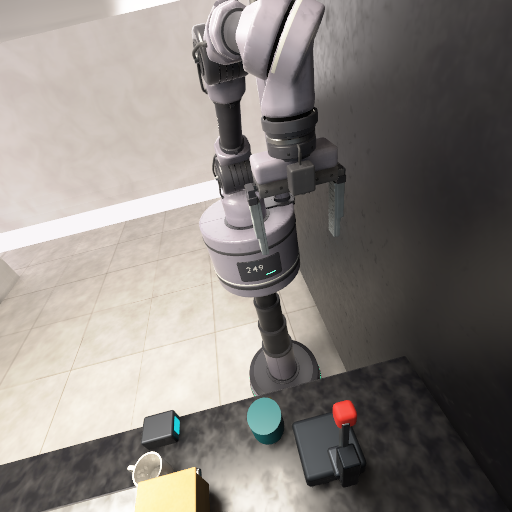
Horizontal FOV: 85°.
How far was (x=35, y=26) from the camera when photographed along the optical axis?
0.081 metres

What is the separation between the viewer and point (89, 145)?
4081mm

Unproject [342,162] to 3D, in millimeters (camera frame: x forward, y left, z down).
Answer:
(1051, -324, -350)

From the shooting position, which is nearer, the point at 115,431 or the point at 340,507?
the point at 340,507

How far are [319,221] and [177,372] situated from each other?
1.495 m

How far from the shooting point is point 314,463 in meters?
0.709

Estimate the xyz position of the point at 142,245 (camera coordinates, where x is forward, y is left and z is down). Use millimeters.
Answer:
(3523, 1427, -132)

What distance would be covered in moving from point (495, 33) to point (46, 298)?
380.6 cm

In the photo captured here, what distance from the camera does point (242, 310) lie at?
7.906 ft

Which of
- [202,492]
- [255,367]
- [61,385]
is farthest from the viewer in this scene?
[61,385]

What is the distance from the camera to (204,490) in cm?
72.6

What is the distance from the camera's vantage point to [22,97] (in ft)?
11.862

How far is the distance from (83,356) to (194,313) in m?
0.967

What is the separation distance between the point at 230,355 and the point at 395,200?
170.2 centimetres

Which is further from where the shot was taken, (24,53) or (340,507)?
(24,53)

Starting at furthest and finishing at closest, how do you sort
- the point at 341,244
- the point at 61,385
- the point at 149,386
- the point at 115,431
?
1. the point at 61,385
2. the point at 149,386
3. the point at 115,431
4. the point at 341,244

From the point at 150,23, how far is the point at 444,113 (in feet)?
13.700

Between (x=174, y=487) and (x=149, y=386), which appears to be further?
(x=149, y=386)

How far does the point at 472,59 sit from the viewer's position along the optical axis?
0.450 meters

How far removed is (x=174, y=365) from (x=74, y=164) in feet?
12.090

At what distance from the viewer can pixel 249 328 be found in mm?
2252

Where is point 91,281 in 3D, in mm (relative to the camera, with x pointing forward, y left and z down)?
(3136, 1840, 285)

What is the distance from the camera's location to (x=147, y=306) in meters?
2.663
